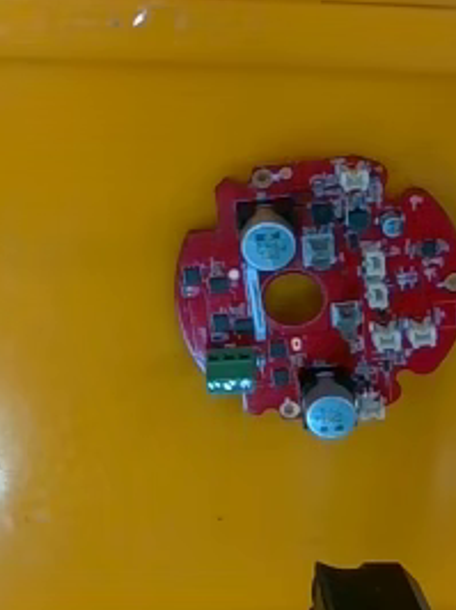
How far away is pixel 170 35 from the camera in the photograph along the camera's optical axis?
0.19 metres

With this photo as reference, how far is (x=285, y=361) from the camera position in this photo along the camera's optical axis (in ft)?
0.99

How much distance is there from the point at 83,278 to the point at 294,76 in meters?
0.09

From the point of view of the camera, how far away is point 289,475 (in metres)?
0.34

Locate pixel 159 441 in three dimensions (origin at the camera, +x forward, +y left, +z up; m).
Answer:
(0.319, 0.024, -0.046)

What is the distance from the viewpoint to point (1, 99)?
0.25m

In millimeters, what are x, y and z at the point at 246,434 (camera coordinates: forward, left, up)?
(324, -6, -44)

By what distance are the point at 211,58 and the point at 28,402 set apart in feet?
0.50

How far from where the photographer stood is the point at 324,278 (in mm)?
288

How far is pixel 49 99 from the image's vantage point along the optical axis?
25.5 centimetres

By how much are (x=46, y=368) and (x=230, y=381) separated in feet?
0.20

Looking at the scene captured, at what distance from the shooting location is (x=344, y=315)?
0.966 feet

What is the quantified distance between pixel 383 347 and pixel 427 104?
7.7 centimetres

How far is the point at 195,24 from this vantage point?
0.19m

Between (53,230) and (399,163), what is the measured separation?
10.9 cm

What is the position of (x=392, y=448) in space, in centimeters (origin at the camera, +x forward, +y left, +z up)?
(33.8, -5.7, -4.9)

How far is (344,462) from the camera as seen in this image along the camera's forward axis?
337 millimetres
